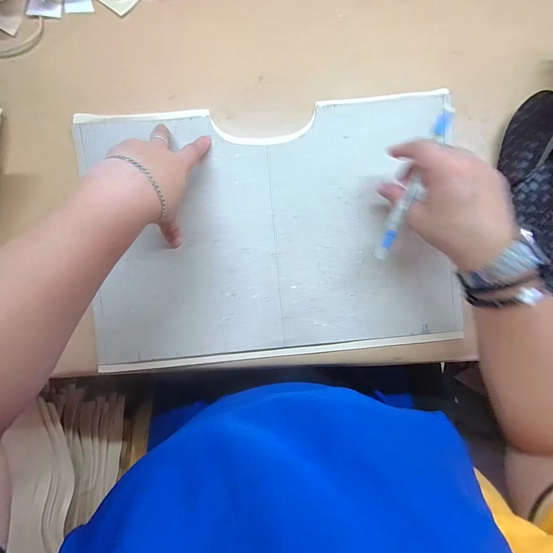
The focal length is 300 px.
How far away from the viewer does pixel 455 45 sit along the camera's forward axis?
366 mm

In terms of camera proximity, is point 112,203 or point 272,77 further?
point 272,77

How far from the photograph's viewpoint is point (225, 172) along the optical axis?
357mm

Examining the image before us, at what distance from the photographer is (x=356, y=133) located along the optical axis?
0.357m

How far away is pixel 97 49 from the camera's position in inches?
14.48

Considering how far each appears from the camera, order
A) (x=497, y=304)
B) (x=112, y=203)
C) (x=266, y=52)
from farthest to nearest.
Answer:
(x=266, y=52) → (x=497, y=304) → (x=112, y=203)

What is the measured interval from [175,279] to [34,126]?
25.3cm

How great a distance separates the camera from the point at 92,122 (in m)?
0.357

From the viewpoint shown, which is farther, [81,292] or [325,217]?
[325,217]

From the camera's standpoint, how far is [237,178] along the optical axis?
1.172 feet

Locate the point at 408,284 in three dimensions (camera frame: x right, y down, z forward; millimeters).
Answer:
(154, 9, 347)

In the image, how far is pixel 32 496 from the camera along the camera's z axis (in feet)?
1.540

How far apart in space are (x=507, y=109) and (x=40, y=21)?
57.9 centimetres

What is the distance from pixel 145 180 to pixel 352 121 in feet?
0.843

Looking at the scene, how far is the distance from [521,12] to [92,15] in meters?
0.526

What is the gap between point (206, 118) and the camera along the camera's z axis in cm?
36.0

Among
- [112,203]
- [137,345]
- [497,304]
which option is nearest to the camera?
[112,203]

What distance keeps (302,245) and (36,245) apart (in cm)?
24.6

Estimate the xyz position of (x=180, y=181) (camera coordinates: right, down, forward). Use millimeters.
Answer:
(-93, -92, 288)

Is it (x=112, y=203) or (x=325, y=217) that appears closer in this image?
(x=112, y=203)

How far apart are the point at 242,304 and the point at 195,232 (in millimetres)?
102

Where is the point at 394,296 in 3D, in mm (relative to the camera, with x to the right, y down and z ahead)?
(137, 23, 347)

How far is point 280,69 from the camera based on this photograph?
36.6 centimetres
